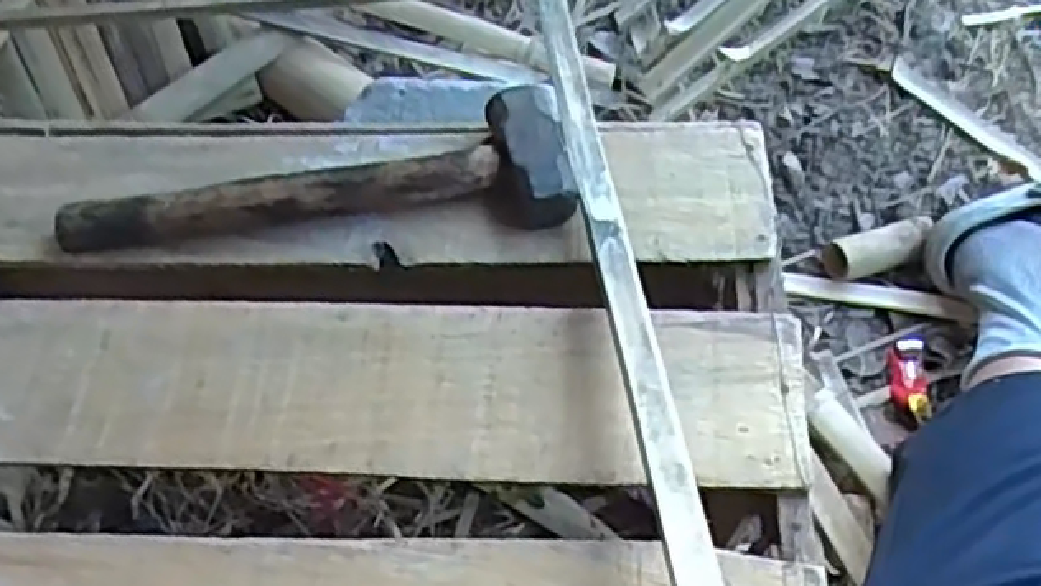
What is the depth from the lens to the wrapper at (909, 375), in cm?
87.8
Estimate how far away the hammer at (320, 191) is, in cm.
54.2
